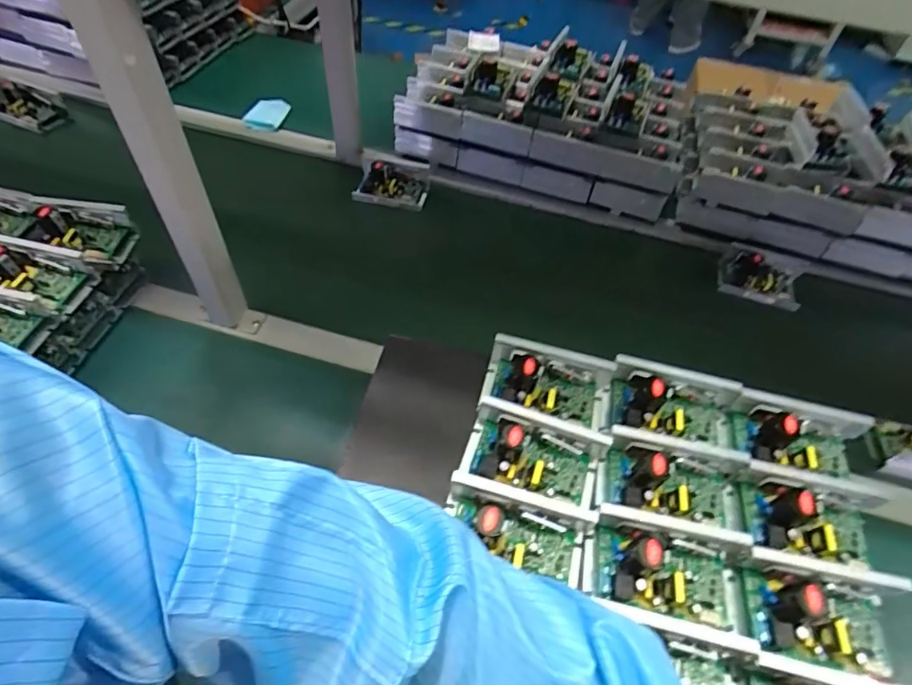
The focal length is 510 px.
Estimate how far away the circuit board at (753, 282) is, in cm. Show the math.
Opposite edges: (716, 280), (800, 304)
Actual size ≈ 14.9 cm
Size in the image = √((800 - 716)² + (304 - 280)²) = 87 px
Distance from the camera = focal length · actual size / size in the image = 510 · 14.9 / 87 = 87.3 cm
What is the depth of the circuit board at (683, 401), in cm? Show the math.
Opposite edges: (611, 390), (730, 416)
Actual size ≈ 12.7 cm
Size in the image = √((730 - 611)² + (416 - 390)²) = 122 px
Distance from the camera = focal length · actual size / size in the image = 510 · 12.7 / 122 = 53.1 cm
